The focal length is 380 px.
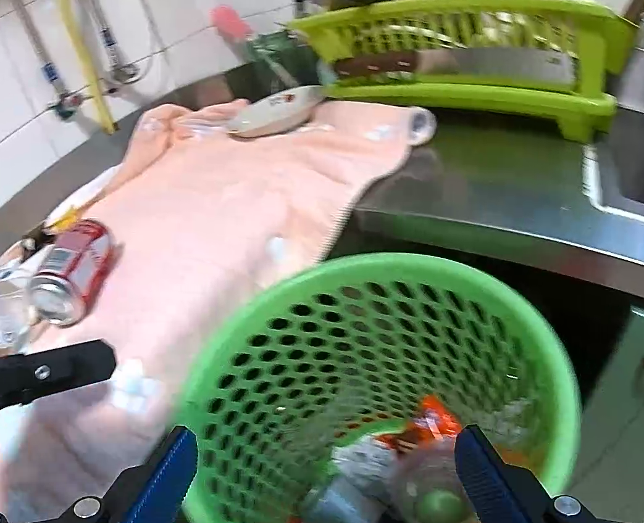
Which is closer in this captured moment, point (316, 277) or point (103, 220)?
point (316, 277)

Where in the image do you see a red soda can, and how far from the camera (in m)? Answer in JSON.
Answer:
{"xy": [75, 274], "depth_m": 0.300}

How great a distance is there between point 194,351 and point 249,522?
0.138 m

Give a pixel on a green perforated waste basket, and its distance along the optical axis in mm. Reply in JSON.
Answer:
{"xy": [541, 342], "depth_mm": 217}

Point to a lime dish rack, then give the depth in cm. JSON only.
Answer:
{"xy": [460, 58], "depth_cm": 37.5}

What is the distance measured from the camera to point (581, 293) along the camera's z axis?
0.276m

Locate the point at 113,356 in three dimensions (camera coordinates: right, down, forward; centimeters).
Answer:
(-9.5, 3.9, 15.0)

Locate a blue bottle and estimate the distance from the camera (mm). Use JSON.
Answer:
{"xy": [349, 518], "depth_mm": 288}

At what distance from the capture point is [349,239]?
1.195ft

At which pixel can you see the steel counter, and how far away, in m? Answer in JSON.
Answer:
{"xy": [479, 194], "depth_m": 0.317}

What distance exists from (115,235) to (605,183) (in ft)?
1.846

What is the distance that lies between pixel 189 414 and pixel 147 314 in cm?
9.4

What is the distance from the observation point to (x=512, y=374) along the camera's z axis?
10.02 inches

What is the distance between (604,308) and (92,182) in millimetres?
774

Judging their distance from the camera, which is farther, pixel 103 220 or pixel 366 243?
pixel 103 220

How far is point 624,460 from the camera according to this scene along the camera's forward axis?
1.024ft

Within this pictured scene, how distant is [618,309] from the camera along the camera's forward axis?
0.837ft

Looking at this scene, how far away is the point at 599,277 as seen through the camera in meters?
0.237

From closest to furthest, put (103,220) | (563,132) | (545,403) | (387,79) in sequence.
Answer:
(545,403)
(563,132)
(387,79)
(103,220)

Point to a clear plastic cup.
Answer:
(7,302)

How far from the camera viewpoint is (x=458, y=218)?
0.968ft

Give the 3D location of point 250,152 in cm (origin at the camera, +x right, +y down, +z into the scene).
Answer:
(-9.8, -15.7, 51.6)

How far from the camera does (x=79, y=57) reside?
21.94 inches
